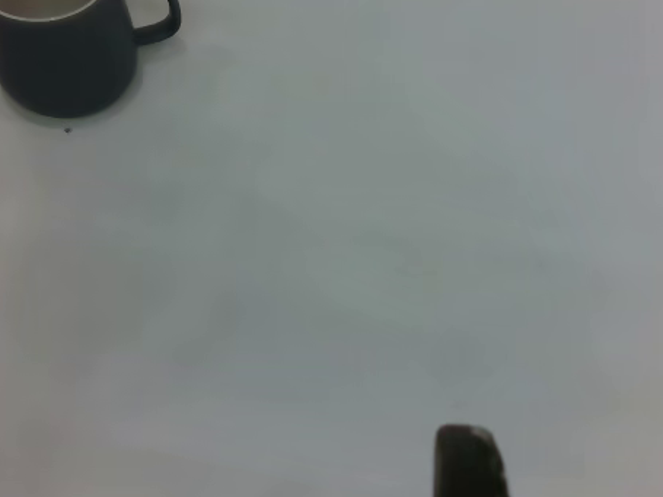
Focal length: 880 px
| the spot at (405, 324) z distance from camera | 522 mm |
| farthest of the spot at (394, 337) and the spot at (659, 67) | the spot at (659, 67) |
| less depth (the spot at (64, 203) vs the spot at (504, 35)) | the spot at (64, 203) |
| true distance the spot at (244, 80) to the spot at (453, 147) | 152 mm |
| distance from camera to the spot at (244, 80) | 614 mm |
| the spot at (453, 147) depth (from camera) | 592 mm |
